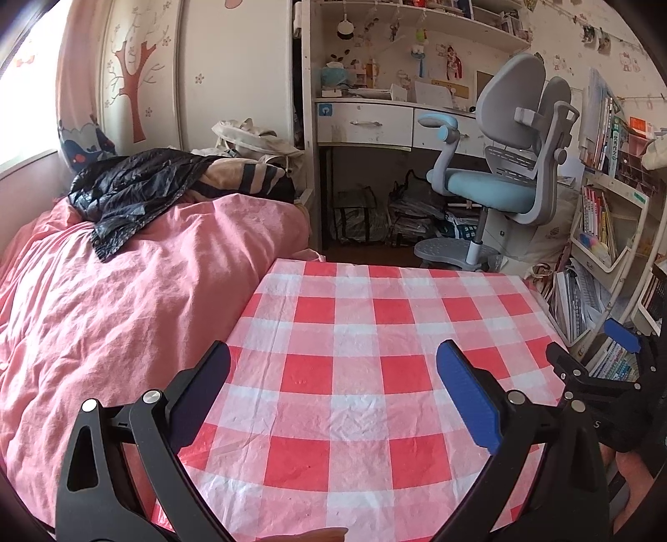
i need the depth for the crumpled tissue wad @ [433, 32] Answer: I don't see a crumpled tissue wad.
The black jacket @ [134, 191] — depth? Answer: Approximately 52.4 cm.
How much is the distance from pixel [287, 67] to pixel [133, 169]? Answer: 71.0 cm
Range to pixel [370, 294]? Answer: I'd say 39.1 cm.
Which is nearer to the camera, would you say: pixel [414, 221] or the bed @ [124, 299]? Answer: The bed @ [124, 299] is the nearer one.
